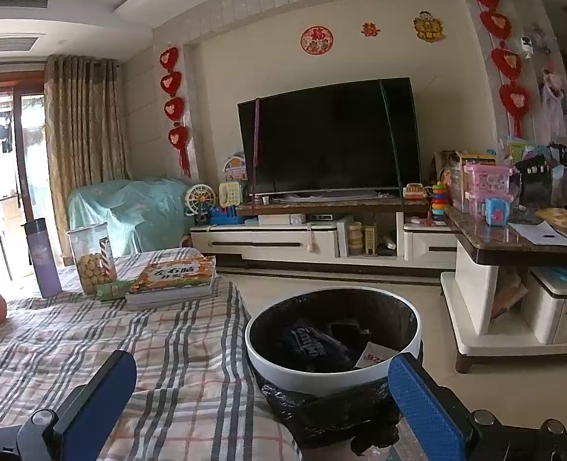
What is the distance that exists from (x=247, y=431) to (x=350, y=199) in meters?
1.766

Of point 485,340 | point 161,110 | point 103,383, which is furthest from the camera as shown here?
point 161,110

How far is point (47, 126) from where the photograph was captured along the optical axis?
6.537 ft

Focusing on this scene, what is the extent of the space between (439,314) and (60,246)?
291.9 cm

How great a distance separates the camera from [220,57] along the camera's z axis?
227.6 cm

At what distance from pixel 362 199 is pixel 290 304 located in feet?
4.998

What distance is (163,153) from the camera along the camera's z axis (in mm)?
2709

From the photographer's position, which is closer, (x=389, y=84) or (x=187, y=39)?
(x=389, y=84)

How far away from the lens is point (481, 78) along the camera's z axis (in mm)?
1532

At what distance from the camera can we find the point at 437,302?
1361 mm

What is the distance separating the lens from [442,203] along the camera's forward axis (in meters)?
1.547

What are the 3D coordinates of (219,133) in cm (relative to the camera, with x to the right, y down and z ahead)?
(-52.9, -83.5, 244.1)

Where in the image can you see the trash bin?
[332,373]

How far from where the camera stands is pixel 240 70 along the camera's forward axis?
2236mm

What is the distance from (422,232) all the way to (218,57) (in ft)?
6.934

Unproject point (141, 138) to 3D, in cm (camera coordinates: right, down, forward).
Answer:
(-144.2, -98.9, 281.2)

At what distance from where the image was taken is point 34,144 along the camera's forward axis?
88.07 inches

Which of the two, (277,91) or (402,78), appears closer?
(402,78)
